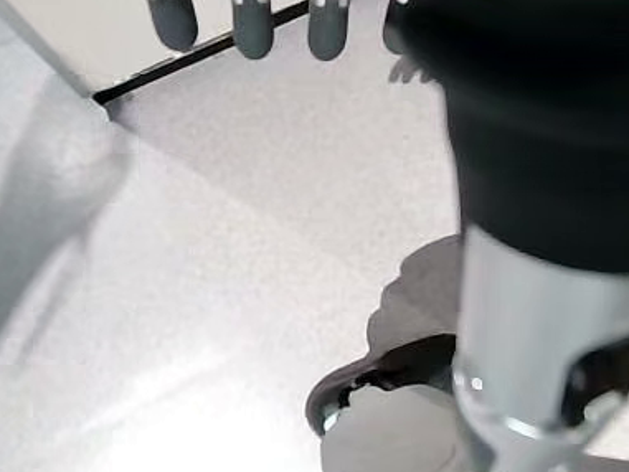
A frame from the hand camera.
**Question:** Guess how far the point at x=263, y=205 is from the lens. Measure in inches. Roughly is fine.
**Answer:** approx. 22 inches

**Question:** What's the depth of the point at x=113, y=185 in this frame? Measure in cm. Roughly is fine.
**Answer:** approx. 57 centimetres

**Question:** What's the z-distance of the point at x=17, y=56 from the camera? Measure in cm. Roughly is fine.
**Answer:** approx. 62 centimetres

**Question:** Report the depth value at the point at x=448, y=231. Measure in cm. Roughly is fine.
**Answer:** approx. 54 centimetres

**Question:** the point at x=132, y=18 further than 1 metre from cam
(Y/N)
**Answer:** N

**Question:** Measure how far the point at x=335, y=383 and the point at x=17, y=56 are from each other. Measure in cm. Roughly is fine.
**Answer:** approx. 55 centimetres

